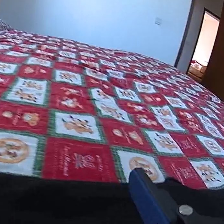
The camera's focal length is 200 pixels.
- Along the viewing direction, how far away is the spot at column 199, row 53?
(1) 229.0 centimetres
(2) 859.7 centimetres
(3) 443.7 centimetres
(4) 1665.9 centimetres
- 3
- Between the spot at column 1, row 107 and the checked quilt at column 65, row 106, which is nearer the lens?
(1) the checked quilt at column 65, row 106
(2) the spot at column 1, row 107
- 2
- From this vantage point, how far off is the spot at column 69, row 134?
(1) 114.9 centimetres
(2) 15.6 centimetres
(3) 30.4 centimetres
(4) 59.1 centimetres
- 3
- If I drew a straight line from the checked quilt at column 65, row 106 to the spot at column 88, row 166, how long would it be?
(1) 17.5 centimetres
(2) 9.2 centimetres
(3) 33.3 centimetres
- 1
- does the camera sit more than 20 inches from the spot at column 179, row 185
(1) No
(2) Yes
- 1
